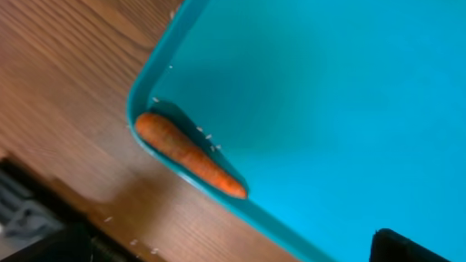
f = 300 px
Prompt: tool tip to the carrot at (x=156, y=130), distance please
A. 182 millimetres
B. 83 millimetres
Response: A

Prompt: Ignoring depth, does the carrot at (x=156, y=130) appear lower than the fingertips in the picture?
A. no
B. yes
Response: A

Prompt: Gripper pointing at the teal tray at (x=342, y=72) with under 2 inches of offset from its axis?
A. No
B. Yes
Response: A

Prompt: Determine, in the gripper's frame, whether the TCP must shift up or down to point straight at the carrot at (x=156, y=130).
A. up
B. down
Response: B

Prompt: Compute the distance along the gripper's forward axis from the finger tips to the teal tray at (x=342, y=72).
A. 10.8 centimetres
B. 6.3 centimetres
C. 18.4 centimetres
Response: C

